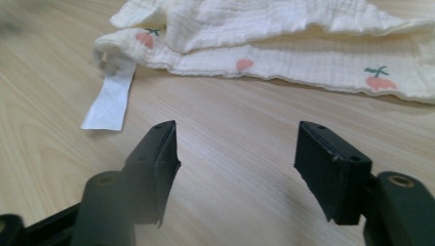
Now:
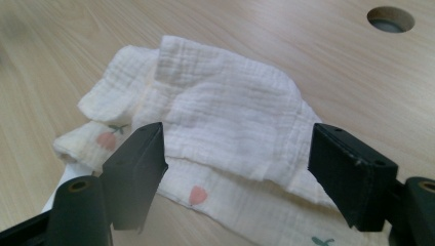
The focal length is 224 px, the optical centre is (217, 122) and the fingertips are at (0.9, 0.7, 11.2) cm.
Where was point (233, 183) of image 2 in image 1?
[275, 50]
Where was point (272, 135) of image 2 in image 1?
[302, 4]
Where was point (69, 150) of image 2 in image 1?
[112, 40]
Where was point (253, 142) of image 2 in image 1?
[286, 12]
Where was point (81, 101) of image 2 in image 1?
[112, 19]
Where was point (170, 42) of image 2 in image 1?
out of view
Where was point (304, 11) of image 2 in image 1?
out of view
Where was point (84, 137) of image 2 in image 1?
[124, 34]
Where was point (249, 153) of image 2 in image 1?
[285, 17]
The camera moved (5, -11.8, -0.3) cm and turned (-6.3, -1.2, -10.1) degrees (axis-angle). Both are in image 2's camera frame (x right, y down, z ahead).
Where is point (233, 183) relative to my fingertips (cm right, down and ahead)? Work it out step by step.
In image 1: (275, 50)
Lens distortion: small
With the camera's turn undone = (275, 50) rotated by (6.3, 1.2, 10.1) degrees = (297, 34)
Disparity in y = 34 - 183 = -149 px
Pixels from centre = 34 - 122 = -88 px
Depth = (focal length × move down - pixels from centre × move ahead) / disparity = (224 × (-11.8) - (-88) × (-0.3)) / (-149) = (-2643.2 - 26.4) / (-149) = -2669.6 / (-149) = 17.9 cm
Right of the camera = (x - centre x) × depth / focal length = (233 - 217) × 17.9 / 224 = 1.3 cm
Down from the camera = (y - centre y) × depth / focal length = (183 - 122) × 17.9 / 224 = 4.9 cm
Offset = (right, down, depth) - fingertips = (1.3, 4.9, 17.9) - (0.9, 0.7, 11.2) = (0.4, 4.2, 6.7) cm
Between the fingers? no
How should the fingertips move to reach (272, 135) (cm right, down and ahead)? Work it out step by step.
In image 1: (302, 4)
Lens distortion: small
With the camera's turn undone = (302, 4) rotated by (6.3, 1.2, 10.1) degrees = (336, -12)
Disparity in y = -12 - 135 = -147 px
Pixels from centre = -12 - 122 = -134 px
Depth = (focal length × move down - pixels from centre × move ahead) / disparity = (224 × (-11.8) - (-134) × (-0.3)) / (-147) = (-2643.2 - 40.2) / (-147) = -2683.4 / (-147) = 18.3 cm
Right of the camera = (x - centre x) × depth / focal length = (272 - 217) × 18.3 / 224 = 4.5 cm
Down from the camera = (y - centre y) × depth / focal length = (135 - 122) × 18.3 / 224 = 1.1 cm
Offset = (right, down, depth) - fingertips = (4.5, 1.1, 18.3) - (0.9, 0.7, 11.2) = (3.6, 0.4, 7.1) cm
Between the fingers? no
